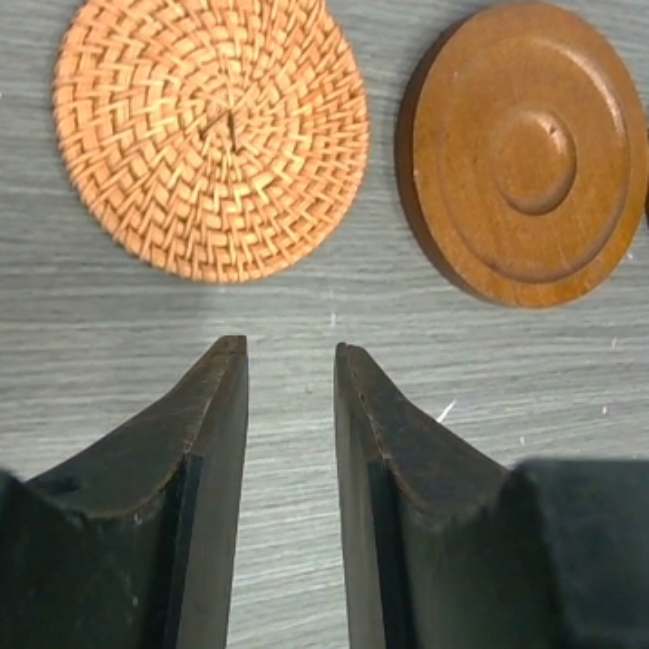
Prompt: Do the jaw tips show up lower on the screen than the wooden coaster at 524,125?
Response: Yes.

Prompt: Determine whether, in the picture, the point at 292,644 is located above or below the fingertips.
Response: In the picture, the point at 292,644 is below the fingertips.

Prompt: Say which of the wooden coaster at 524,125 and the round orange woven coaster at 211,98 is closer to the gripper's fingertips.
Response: The round orange woven coaster, it's closer.

